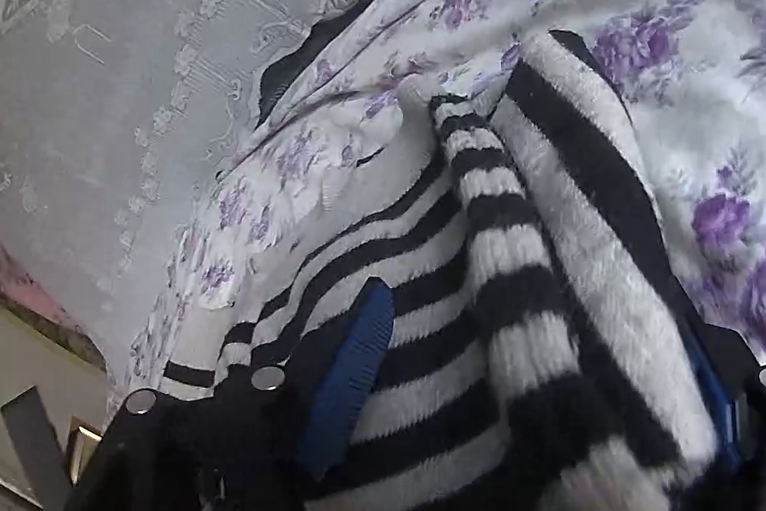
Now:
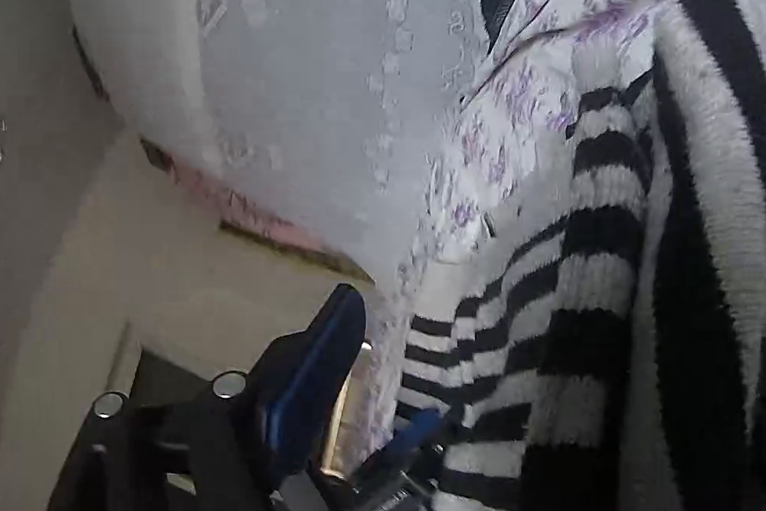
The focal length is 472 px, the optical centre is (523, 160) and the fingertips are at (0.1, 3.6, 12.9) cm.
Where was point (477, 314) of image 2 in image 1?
[252, 336]
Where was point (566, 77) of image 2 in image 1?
[353, 131]
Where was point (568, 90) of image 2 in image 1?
[353, 143]
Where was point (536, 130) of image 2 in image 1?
[313, 180]
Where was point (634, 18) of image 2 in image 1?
[436, 75]
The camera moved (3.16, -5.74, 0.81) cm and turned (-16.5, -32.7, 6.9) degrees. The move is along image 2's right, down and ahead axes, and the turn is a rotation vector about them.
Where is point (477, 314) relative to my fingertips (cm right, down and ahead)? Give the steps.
Same point in image 1: (252, 336)
Lens distortion: too large to triangulate
Depth ≈ 26.5 cm
Right of the camera ≈ -2.7 cm
Down from the camera ≈ 9.0 cm
Offset = (right, down, depth) - fingertips = (-2.7, 9.0, 26.5) - (0.1, 3.6, 12.9) = (-2.8, 5.4, 13.6) cm
Between the fingers? no
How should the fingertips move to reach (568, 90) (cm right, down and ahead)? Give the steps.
Same point in image 1: (353, 143)
Lens distortion: small
Corrected for the turn = (353, 143) rotated by (16.5, 32.7, -6.9) degrees = (621, 6)
Parallax in y = 6 - 90 = -84 px
Pixels from centre = 6 - 160 = -154 px
Depth = (focal length · move down - pixels from centre · move ahead) / parallax = (472 · (-5.74) - (-154) · 0.81) / (-84) = (-2709.28 - (-124.74)) / (-84) = -2584.54 / (-84) = 30.8 cm
Right of the camera = (x - centre x) · depth / focal length = (568 - 523) · 30.8 / 472 = 2.9 cm
Down from the camera = (y - centre y) · depth / focal length = (90 - 160) · 30.8 / 472 = -4.6 cm
Offset = (right, down, depth) - fingertips = (2.9, -4.6, 30.8) - (0.1, 3.6, 12.9) = (2.8, -8.2, 17.9) cm
Between the fingers? no
